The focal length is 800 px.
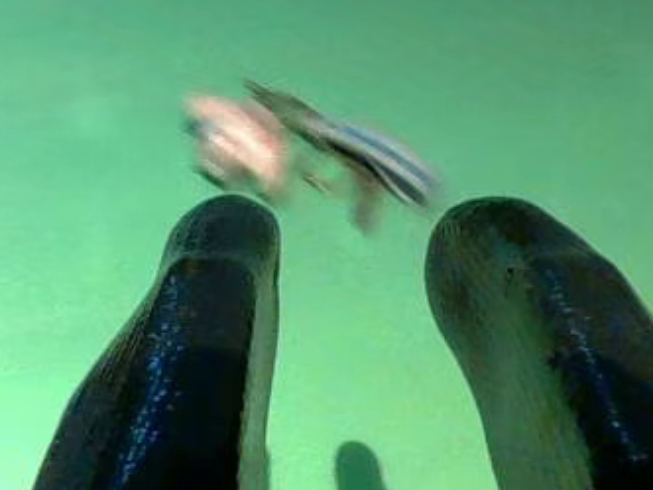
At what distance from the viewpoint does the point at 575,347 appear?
0.070 metres

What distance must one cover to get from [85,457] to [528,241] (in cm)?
4.9

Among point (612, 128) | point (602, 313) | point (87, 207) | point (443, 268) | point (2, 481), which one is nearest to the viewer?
point (602, 313)

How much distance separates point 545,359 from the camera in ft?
0.235

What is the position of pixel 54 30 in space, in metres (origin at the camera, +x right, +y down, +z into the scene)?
(-0.129, -0.101, 0.367)

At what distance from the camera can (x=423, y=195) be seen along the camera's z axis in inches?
12.96

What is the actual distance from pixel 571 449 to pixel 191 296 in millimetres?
35

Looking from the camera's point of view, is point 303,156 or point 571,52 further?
point 571,52

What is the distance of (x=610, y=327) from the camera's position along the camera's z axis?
0.071 metres

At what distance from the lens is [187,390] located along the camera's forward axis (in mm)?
65

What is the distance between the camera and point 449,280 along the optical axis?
3.97 inches

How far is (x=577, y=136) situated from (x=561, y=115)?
0.015 metres

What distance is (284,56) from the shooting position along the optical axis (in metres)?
0.377

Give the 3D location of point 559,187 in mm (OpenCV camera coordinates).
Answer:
(100, -25, 343)

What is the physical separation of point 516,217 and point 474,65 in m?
0.316

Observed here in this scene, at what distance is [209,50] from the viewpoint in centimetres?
37.2

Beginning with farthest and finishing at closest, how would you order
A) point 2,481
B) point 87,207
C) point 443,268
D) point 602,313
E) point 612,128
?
point 612,128, point 87,207, point 2,481, point 443,268, point 602,313

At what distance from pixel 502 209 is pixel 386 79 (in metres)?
0.290

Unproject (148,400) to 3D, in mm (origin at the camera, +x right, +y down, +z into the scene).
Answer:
(-14, 12, 64)

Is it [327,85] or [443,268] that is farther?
[327,85]

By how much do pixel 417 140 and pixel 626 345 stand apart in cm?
28.6

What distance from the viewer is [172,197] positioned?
31.3 centimetres
